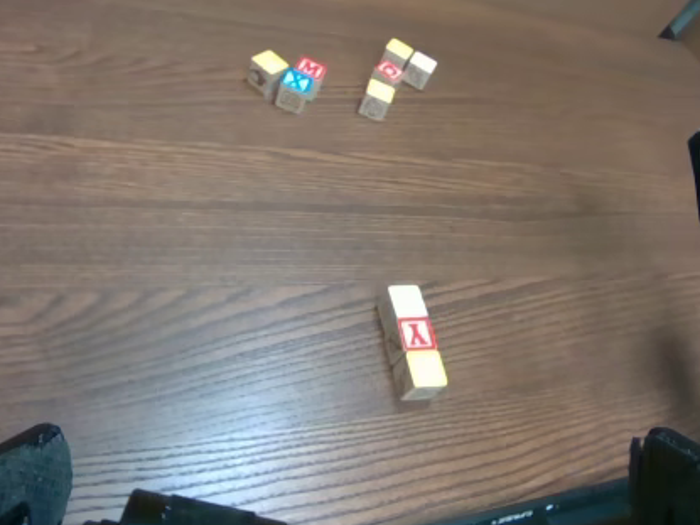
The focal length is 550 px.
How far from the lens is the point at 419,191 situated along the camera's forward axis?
59.3cm

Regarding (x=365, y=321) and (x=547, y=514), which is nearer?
(x=547, y=514)

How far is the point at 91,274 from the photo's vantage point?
16.43 inches

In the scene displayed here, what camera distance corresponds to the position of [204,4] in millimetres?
656

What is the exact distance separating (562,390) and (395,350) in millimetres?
173

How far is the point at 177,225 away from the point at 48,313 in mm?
125

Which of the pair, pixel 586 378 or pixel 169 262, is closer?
pixel 169 262

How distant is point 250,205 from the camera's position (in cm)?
50.6

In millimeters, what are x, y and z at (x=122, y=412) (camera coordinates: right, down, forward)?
(-155, 102, 370)

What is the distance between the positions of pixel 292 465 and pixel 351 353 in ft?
0.342

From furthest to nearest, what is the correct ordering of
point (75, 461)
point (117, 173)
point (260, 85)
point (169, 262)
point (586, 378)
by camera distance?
point (260, 85) > point (586, 378) > point (117, 173) > point (169, 262) > point (75, 461)

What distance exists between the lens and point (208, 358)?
0.411 m

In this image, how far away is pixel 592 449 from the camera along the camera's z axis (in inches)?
18.97

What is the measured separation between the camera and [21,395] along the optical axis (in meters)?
0.355

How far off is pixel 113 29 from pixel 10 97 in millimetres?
147

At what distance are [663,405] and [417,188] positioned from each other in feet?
1.080

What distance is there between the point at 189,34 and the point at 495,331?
463mm

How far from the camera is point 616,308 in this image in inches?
23.41

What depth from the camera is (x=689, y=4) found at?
1021mm

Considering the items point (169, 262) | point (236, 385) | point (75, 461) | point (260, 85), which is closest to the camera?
point (75, 461)

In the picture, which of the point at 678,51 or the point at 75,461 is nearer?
the point at 75,461

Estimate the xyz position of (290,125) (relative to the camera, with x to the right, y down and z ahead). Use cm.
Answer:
(-6.3, -14.6, 58.5)

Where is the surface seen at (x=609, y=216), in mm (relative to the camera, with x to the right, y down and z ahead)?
(324, -57, 682)
